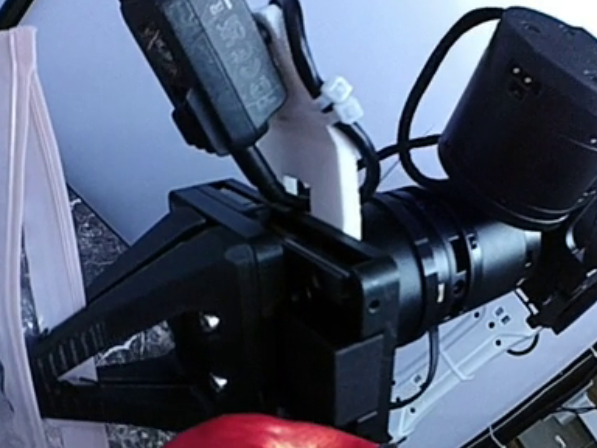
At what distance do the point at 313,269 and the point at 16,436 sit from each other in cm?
9.8

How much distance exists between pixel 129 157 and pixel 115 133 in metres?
0.044

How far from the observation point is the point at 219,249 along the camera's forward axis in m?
0.143

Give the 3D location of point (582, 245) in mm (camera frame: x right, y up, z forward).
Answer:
(125, -7, 213)

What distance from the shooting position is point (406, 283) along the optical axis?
0.169 metres

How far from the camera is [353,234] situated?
6.27 inches

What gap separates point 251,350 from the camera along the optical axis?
148mm

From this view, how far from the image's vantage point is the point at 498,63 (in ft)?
0.507

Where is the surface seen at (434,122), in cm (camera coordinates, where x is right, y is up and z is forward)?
(17.9, 13.5, 68.3)

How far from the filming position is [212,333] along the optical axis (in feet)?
0.498

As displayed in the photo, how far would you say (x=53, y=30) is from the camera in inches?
29.29

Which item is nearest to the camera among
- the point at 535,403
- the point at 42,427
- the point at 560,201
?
the point at 42,427

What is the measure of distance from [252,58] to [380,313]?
0.073 m

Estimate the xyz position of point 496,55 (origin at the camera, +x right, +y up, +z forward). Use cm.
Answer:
(6.2, 5.4, 15.5)

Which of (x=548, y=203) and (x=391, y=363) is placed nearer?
(x=391, y=363)

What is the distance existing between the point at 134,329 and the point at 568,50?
0.510 feet

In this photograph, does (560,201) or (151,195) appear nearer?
(560,201)

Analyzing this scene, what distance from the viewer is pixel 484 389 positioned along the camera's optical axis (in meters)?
0.753

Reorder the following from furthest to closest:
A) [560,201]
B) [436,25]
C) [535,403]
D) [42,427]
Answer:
1. [535,403]
2. [436,25]
3. [560,201]
4. [42,427]

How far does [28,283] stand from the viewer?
0.121m

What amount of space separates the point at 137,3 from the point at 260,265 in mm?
75

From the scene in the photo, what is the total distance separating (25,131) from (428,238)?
0.128 meters

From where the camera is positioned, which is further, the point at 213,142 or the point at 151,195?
the point at 151,195
